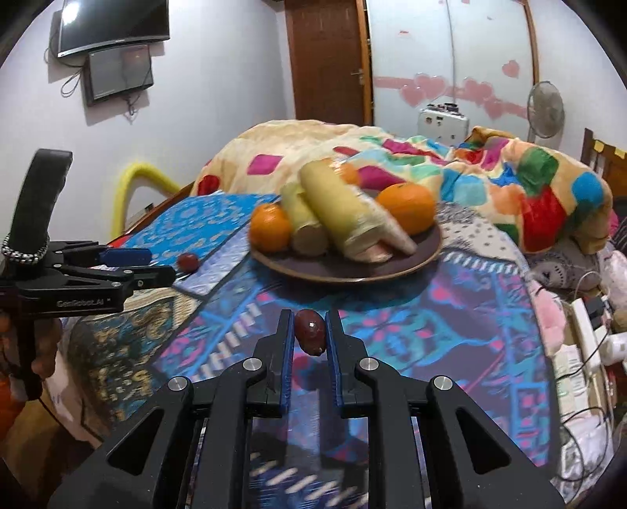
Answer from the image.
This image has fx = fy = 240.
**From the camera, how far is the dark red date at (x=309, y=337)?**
117 millimeters

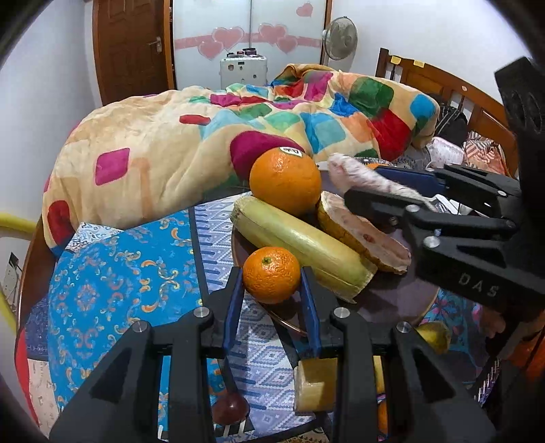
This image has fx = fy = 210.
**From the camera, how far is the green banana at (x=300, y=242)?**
139 millimeters

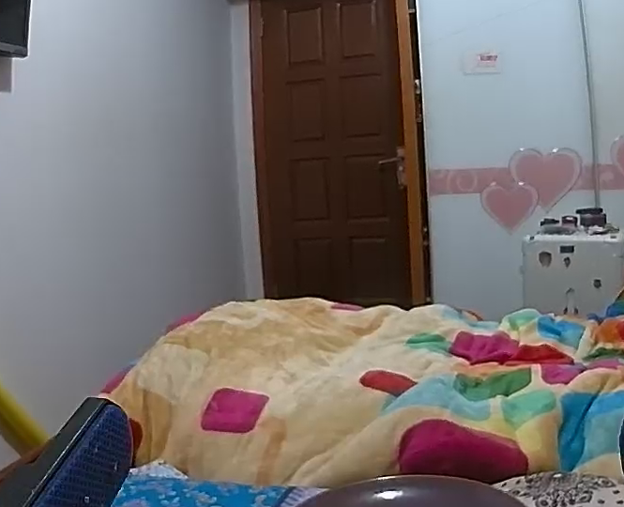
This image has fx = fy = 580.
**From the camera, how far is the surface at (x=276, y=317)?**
1117 millimeters

